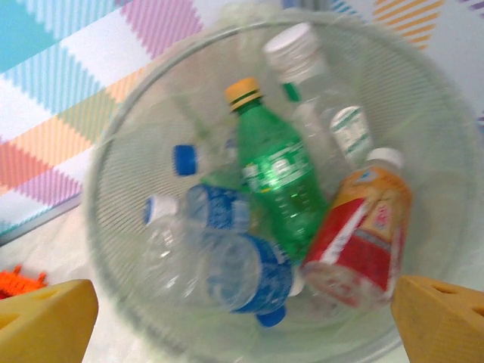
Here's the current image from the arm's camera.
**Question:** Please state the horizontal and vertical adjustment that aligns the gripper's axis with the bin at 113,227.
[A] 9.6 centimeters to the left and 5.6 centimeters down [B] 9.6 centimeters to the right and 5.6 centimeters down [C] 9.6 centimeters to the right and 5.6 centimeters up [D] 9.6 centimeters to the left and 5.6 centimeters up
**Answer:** A

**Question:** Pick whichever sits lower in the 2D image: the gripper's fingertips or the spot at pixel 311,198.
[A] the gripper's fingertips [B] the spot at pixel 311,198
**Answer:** A

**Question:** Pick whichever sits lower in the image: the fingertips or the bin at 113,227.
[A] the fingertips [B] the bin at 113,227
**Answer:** A

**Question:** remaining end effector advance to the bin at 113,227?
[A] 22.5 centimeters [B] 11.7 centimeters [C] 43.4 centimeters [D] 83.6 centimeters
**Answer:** B

